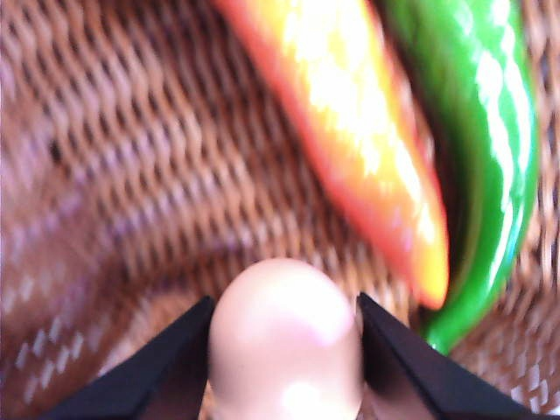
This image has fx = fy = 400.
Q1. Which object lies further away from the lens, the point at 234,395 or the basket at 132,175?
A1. the basket at 132,175

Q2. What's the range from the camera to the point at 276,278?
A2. ~4 inches

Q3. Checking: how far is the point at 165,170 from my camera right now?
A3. ~5 inches

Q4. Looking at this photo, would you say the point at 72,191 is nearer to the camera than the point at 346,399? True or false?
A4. false

